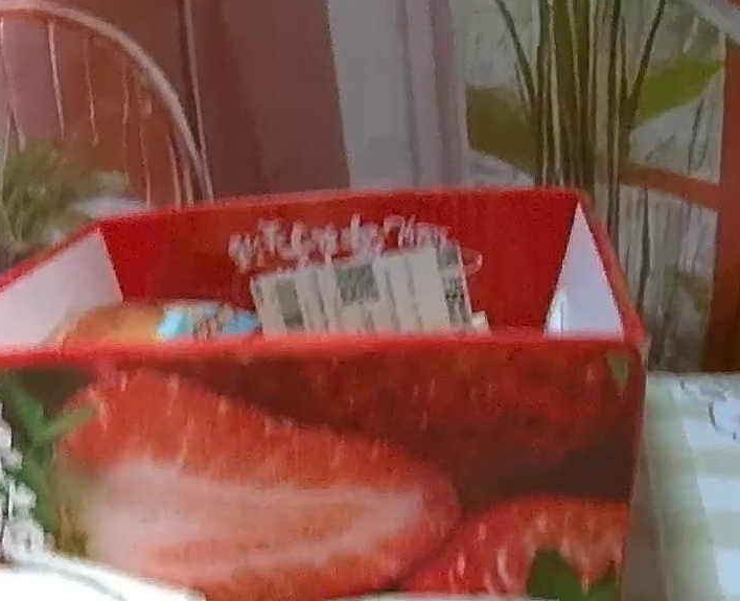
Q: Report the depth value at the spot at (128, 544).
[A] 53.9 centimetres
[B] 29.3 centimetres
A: [B]
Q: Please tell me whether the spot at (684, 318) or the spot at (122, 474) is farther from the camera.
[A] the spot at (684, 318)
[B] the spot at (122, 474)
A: [A]
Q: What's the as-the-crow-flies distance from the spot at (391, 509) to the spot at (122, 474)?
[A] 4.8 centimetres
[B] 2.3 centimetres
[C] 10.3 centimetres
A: [C]
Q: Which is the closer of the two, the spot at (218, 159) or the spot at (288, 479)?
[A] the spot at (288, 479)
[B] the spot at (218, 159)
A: [A]
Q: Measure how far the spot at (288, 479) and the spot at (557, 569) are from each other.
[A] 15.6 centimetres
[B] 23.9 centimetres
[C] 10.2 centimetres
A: [C]
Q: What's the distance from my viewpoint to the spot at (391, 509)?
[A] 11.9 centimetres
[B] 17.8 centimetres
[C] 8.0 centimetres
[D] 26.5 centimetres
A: [D]
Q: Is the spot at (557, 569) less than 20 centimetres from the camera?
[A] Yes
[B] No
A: [B]
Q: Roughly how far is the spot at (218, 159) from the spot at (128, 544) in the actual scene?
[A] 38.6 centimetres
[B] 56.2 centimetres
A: [A]
